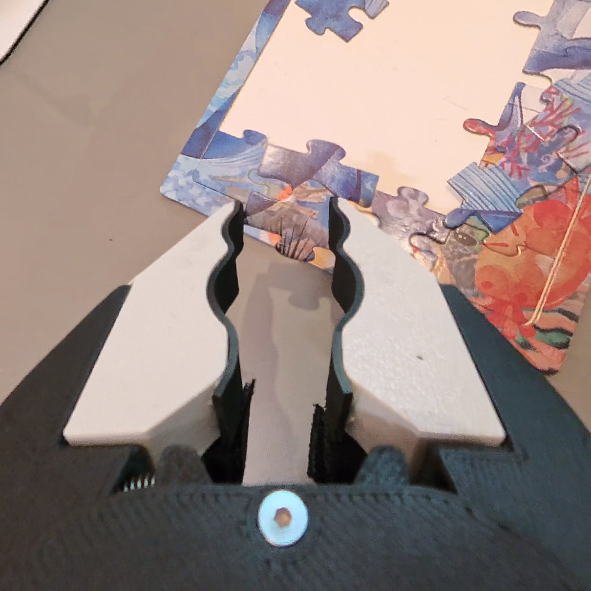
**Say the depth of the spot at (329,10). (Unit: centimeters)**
21.6

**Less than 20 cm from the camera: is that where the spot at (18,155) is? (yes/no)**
No.

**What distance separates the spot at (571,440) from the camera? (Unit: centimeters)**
6.6

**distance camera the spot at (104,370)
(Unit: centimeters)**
7.4

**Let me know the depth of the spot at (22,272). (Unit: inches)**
9.0

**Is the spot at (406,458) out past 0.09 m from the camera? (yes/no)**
No.

